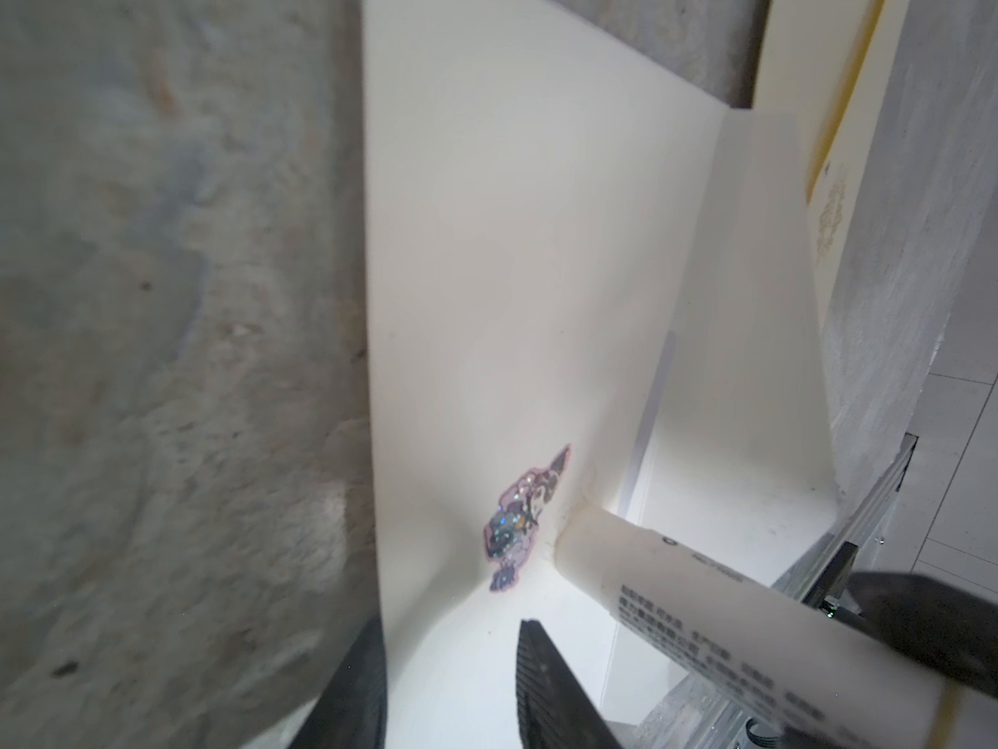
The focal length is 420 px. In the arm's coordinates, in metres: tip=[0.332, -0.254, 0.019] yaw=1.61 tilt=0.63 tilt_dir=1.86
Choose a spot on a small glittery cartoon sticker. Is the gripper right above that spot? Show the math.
Small glittery cartoon sticker: at (516, 525)
Spot straight below the gripper: (428, 610)
Error right in the image: about 0.026 m
Error up in the image: about 0.012 m
Image right, in the arm's axes = (cos(yaw), sin(yaw)) = (cos(1.61), sin(1.61)) = (-0.039, 0.999)
Image up, in the arm's axes = (-sin(yaw), cos(yaw)) = (-0.999, -0.039)
Move = error right * image right + error up * image up = 0.026 * (-0.039, 0.999) + 0.012 * (-0.999, -0.039) = (-0.013, 0.026) m
Goal = tip + move = (0.332, -0.254) + (-0.013, 0.026) = (0.319, -0.228) m
Length of the move = sqrt((-0.013)^2 + 0.026^2) = 0.029 m
Lined up (within 0.02 m)? 0.029 >= 0.02, so no
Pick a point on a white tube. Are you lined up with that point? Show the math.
White tube: at (688, 597)
Spot straight below the gripper: (428, 610)
Error right in the image: about 0.050 m
Error up in the image: about 0.004 m
Image right, in the arm's axes = (cos(yaw), sin(yaw)) = (cos(1.61), sin(1.61)) = (-0.039, 0.999)
Image up, in the arm's axes = (-sin(yaw), cos(yaw)) = (-0.999, -0.039)
Move = error right * image right + error up * image up = 0.050 * (-0.039, 0.999) + 0.004 * (-0.999, -0.039) = (-0.006, 0.050) m
Goal = tip + move = (0.332, -0.254) + (-0.006, 0.050) = (0.326, -0.204) m
Length of the move = sqrt((-0.006)^2 + 0.050^2) = 0.050 m
Lined up (within 0.02 m)? 0.050 >= 0.02, so no
